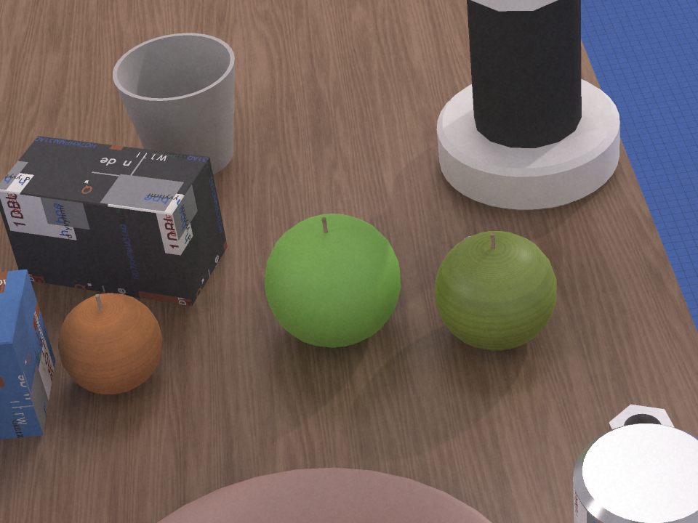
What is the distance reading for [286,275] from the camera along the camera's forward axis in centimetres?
89.2

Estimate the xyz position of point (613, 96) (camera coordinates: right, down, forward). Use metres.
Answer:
(0.456, -0.284, 2.650)

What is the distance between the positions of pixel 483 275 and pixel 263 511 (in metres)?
0.183

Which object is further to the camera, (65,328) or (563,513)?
(65,328)

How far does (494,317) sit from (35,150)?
0.326 meters

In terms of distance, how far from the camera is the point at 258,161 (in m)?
1.089

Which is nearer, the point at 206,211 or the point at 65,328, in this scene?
the point at 65,328

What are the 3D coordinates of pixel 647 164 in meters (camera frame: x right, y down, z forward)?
(0.485, -0.158, 2.494)

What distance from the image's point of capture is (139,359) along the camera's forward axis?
0.892 metres

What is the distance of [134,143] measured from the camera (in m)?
1.122

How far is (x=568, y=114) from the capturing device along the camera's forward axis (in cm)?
100.5

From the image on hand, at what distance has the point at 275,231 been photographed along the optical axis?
1.026 m

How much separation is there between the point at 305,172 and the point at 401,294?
0.151m

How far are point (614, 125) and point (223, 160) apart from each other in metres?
0.272

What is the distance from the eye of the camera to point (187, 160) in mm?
968

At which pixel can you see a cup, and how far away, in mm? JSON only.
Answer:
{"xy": [177, 76], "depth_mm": 1098}

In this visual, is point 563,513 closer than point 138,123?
Yes

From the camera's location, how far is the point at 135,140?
3.690 ft
